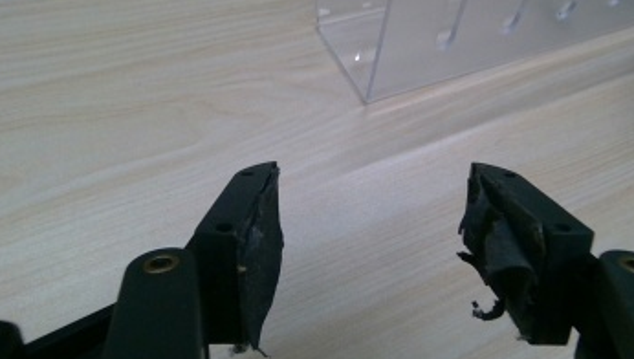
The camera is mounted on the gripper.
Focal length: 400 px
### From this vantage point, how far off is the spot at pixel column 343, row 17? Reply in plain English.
About 233 millimetres from the camera.

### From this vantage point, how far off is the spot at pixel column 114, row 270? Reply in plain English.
About 157 millimetres from the camera.

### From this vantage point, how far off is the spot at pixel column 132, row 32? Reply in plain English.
About 224 millimetres from the camera.

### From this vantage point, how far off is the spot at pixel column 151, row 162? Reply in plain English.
About 182 millimetres from the camera.

